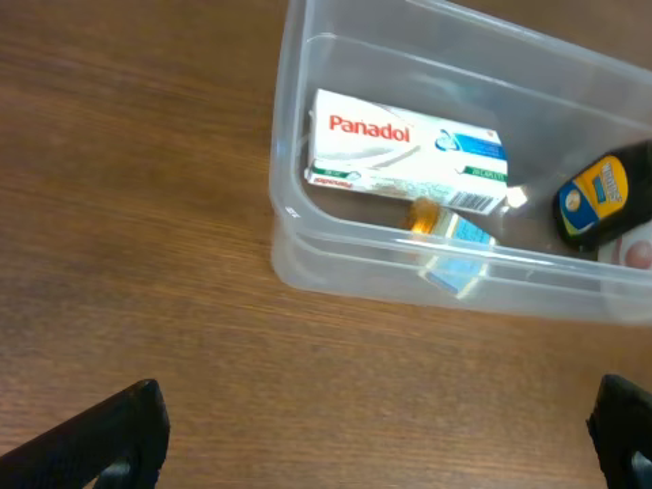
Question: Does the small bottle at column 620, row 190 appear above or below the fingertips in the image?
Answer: above

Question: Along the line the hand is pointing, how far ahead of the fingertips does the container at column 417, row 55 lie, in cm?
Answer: 18.5 cm

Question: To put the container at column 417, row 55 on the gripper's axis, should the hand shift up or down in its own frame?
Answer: up

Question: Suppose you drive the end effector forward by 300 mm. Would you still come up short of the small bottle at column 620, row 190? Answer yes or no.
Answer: no

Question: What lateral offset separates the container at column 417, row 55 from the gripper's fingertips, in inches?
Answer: 0.7 in to the right

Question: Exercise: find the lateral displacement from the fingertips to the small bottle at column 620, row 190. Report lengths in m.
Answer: 0.143 m to the right

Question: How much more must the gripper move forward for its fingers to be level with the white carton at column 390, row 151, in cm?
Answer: 17.6 cm

